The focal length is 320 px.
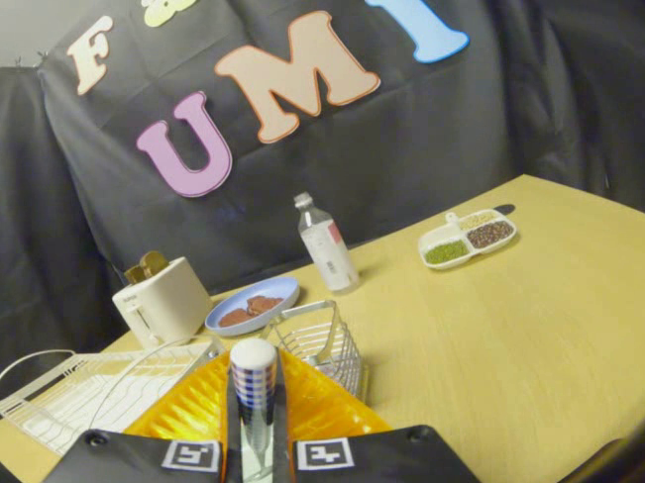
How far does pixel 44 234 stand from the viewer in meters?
0.858

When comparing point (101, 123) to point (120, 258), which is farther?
point (120, 258)

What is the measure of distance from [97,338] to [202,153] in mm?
845

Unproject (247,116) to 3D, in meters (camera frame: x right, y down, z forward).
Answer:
(-0.197, -0.397, 0.814)

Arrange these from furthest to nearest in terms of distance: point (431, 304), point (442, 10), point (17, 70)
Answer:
point (17, 70)
point (442, 10)
point (431, 304)

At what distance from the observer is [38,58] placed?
82.3cm

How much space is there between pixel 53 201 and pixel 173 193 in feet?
1.801

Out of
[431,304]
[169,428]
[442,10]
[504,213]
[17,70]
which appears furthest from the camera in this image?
[17,70]

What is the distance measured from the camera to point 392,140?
770 millimetres

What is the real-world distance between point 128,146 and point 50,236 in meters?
0.494

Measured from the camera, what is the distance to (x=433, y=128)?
28.69 inches

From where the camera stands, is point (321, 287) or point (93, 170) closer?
point (321, 287)

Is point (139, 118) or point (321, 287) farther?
point (139, 118)

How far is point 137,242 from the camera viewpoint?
3.383 feet

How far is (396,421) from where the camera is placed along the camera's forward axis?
223mm

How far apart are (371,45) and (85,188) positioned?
1144 mm

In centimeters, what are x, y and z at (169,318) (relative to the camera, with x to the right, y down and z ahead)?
(-29.0, 17.7, 56.5)

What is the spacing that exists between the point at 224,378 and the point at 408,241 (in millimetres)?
575

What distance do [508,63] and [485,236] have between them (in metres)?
0.565

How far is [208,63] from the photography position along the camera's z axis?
76.9 centimetres

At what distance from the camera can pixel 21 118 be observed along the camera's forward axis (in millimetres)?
813

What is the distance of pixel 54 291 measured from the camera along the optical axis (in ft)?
2.758

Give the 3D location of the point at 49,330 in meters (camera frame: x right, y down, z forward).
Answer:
(-0.904, 0.373, 0.773)
